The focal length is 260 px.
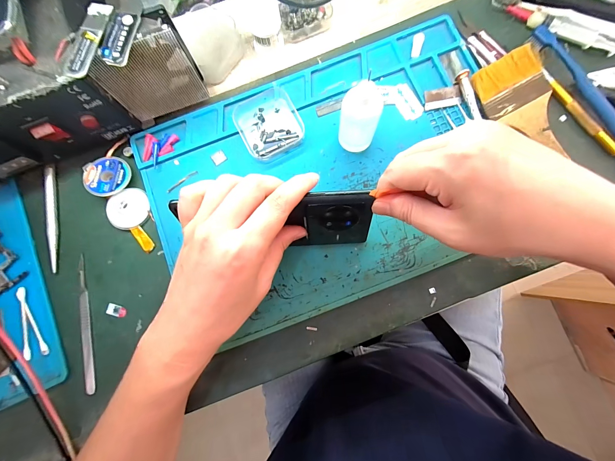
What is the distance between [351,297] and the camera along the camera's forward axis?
9.97 inches

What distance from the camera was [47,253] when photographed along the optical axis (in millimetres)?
273

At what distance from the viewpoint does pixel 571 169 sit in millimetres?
145

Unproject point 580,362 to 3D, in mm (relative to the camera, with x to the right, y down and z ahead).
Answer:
(943, 458, 897)

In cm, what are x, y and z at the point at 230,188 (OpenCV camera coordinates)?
(-5.6, -3.1, 18.7)

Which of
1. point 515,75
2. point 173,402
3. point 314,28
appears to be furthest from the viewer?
point 314,28

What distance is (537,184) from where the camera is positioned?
0.438 feet

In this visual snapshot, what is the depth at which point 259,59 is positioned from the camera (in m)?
0.300

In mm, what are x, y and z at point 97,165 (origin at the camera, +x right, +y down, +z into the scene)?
(-225, -69, 277)

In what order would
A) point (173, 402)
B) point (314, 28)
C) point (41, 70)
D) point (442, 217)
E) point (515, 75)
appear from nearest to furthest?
point (442, 217)
point (173, 402)
point (41, 70)
point (515, 75)
point (314, 28)

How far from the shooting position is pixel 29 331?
25.8 cm

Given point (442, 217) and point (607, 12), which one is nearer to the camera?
point (442, 217)

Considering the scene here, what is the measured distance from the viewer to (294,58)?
11.80 inches

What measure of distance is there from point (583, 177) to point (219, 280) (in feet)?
0.721

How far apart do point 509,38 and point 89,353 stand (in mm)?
553

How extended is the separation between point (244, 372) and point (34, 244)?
0.851ft

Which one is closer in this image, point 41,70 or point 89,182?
point 41,70

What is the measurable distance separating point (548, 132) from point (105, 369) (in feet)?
1.624

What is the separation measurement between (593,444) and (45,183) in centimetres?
154.7

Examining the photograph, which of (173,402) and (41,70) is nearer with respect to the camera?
(173,402)

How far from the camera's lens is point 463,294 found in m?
0.250

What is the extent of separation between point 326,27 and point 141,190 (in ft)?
0.920

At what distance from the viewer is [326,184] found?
27.1 cm
